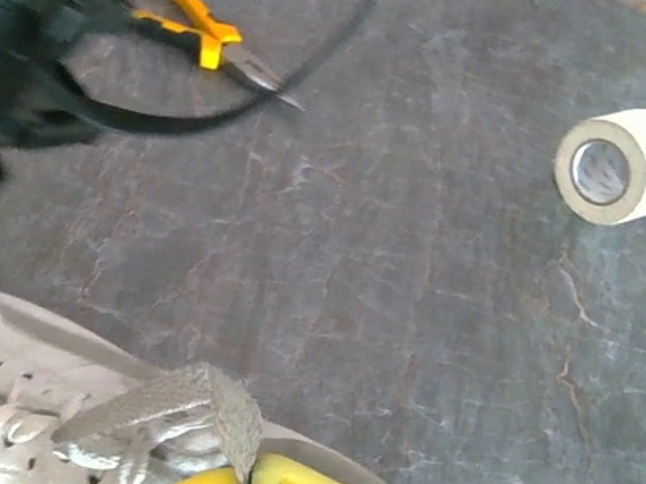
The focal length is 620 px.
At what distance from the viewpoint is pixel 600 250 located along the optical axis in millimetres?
425

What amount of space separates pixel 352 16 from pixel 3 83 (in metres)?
0.40

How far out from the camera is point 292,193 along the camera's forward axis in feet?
1.25

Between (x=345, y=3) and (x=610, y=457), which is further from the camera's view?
(x=345, y=3)

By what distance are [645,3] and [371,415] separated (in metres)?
0.54

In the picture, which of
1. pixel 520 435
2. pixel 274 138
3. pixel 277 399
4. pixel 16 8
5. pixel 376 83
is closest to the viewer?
pixel 16 8

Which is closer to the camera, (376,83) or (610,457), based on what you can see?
(610,457)

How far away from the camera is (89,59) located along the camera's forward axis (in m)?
0.39

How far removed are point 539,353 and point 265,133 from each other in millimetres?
210

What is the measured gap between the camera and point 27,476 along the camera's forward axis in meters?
0.19

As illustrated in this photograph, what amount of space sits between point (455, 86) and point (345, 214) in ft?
0.51

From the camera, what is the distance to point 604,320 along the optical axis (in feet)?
1.30

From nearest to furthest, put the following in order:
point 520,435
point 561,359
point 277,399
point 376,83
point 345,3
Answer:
1. point 277,399
2. point 520,435
3. point 561,359
4. point 376,83
5. point 345,3

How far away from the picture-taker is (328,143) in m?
0.41

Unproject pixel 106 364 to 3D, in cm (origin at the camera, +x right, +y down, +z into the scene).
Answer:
(-8.5, 4.8, 23.5)

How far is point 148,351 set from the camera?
0.996 feet

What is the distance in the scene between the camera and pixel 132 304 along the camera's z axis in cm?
31.4

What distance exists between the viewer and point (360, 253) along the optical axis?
371 millimetres

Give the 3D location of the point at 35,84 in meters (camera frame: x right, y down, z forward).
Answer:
(-0.061, -0.033, 0.126)

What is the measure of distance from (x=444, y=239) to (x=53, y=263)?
0.754 feet

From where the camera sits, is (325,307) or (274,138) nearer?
(325,307)

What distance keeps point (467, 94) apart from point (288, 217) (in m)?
0.18

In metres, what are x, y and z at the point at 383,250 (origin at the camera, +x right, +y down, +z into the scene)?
(0.035, 0.005, 0.377)
